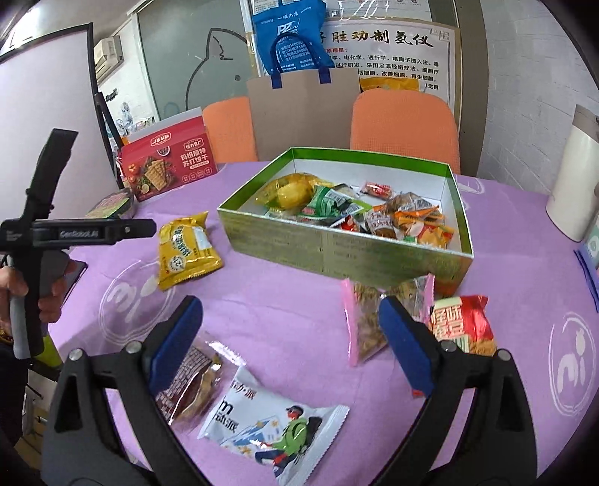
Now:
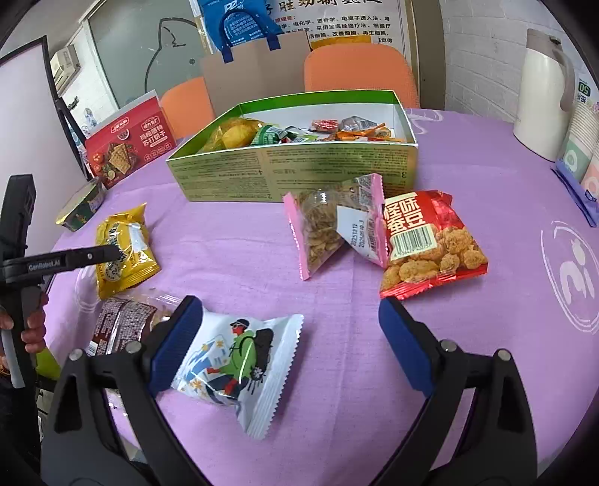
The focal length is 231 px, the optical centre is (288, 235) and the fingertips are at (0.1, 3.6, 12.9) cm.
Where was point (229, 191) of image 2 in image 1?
[282, 255]
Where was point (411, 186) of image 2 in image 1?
[457, 286]
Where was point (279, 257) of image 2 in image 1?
[329, 338]
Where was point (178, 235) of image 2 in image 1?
[222, 291]
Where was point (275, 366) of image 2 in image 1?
[318, 443]
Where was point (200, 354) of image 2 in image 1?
[254, 429]
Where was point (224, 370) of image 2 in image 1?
[276, 445]
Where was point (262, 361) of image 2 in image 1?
[309, 440]
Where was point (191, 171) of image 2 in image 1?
[245, 227]
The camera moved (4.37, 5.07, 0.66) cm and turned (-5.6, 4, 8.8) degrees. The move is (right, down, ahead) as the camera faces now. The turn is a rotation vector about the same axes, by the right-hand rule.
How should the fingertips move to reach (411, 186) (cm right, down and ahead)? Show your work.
Match in image 1: (457, 286)
Lens distortion: too large to triangulate
Depth by eye ≈ 18.0 cm
Right of the camera ≈ 10.8 cm
Down from the camera ≈ -4.3 cm
From the fingertips = (right, down, depth) - fingertips = (10.8, -4.3, 18.0) - (0.1, 3.6, 12.9) = (10.7, -7.9, 5.1) cm
Is that point where the fingertips would close? no
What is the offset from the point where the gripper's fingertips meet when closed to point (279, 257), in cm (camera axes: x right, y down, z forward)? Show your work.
Match in image 1: (329, 338)
Lens distortion: too large to triangulate
Depth by eye ≈ 19.6 cm
Right of the camera = (x - centre x) · depth / focal length = (279 - 288) · 19.6 / 231 = -0.8 cm
Down from the camera = (y - centre y) · depth / focal length = (257 - 235) · 19.6 / 231 = 1.9 cm
From the fingertips = (right, down, depth) - fingertips = (-0.8, 1.9, 19.6) - (0.1, 3.6, 12.9) = (-0.9, -1.7, 6.7) cm
Is that point where the fingertips would close? no
